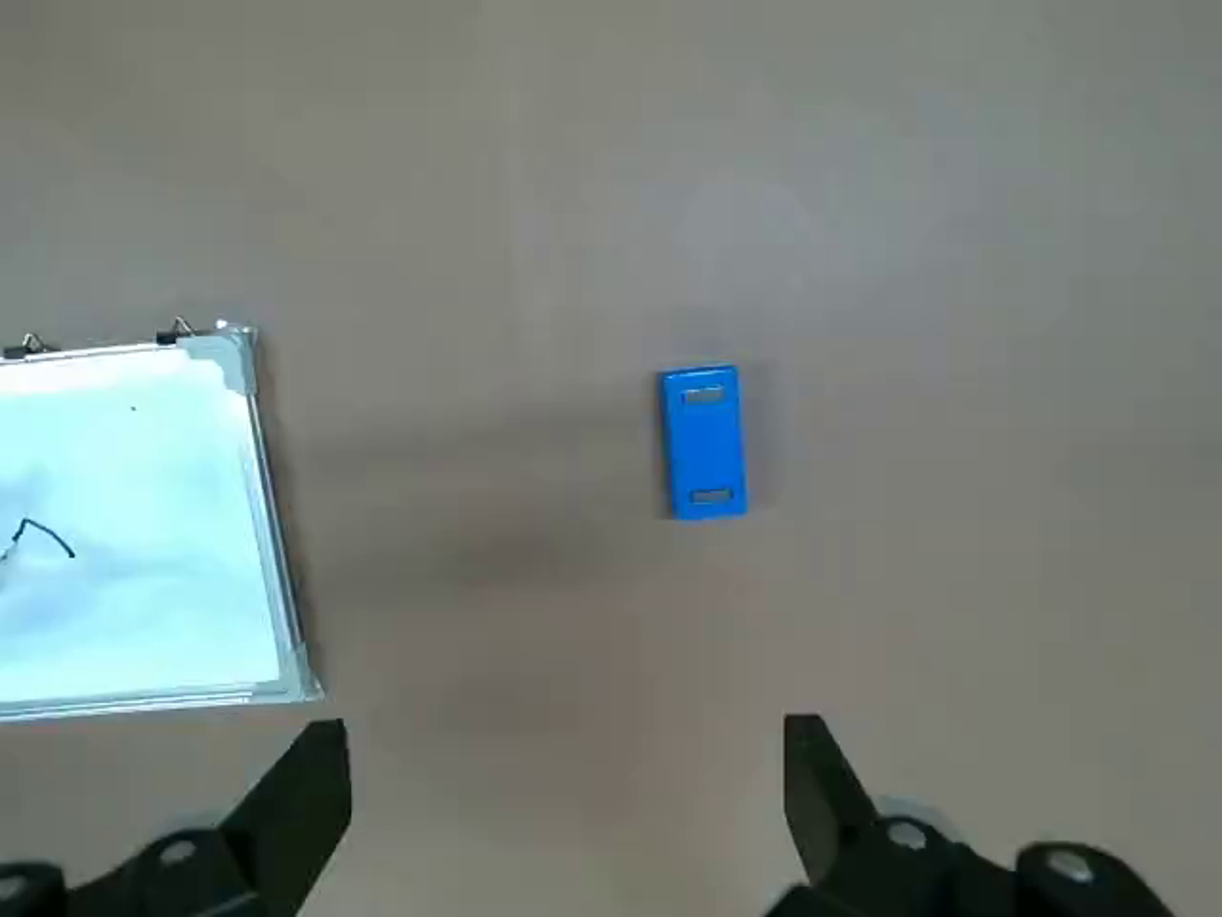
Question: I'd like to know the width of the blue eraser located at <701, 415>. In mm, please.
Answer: 52

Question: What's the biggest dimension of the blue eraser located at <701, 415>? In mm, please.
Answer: 107

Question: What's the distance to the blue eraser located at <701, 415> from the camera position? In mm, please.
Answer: 517

